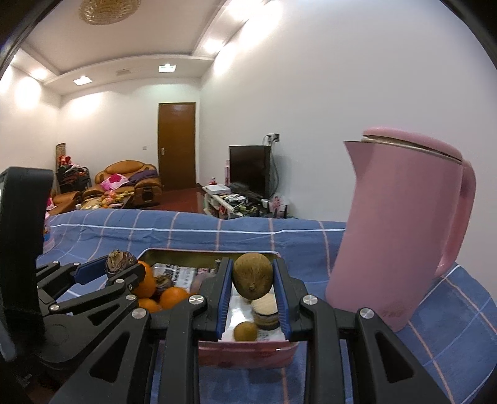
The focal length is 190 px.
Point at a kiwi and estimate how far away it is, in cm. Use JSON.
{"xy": [252, 269], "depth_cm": 10.6}
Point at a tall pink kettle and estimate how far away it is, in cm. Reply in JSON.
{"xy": [413, 199], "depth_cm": 10.9}
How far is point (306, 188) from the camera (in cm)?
135.0
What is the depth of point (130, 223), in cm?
33.3
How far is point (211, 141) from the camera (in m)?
3.289
